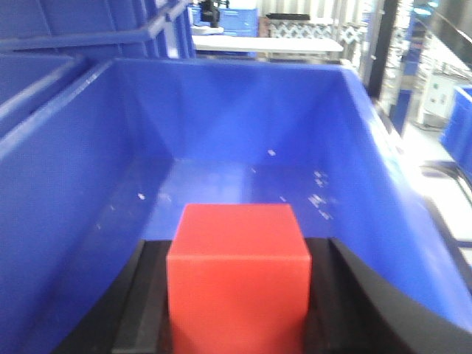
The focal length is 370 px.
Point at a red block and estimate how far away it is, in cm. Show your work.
Location: (240, 259)
Endpoints: (167, 279), (309, 279)
Apparent size = 309 - 167 = 142 px
True size ~ 3.1 cm
Depth = focal length * true size / apparent size = 370 * 3.1 / 142 = 8.1 cm
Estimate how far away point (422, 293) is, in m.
0.224
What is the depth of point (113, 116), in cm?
51.9
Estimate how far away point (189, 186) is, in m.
0.542
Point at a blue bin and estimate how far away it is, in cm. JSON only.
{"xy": [102, 169], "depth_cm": 48.8}
